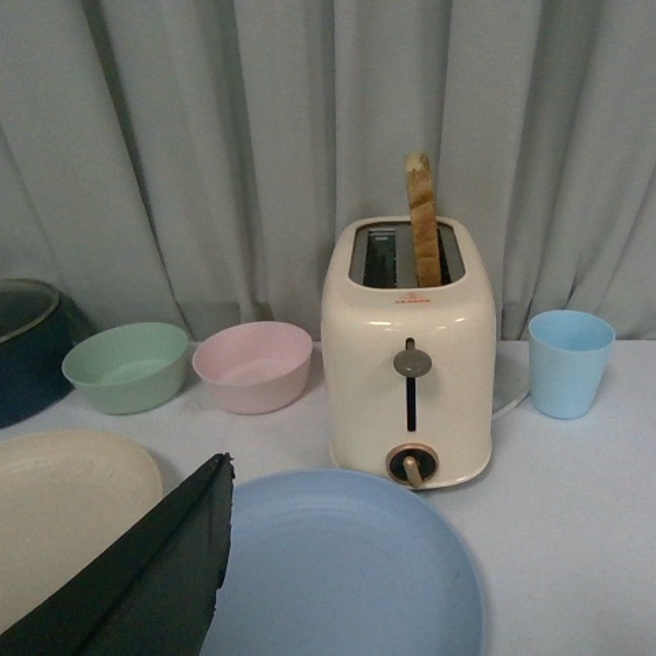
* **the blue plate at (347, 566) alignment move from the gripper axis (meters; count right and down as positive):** -0.037, 0.255
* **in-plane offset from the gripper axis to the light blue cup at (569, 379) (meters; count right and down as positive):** 0.150, 0.206
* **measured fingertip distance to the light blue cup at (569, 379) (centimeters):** 41.0
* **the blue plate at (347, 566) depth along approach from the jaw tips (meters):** 0.167
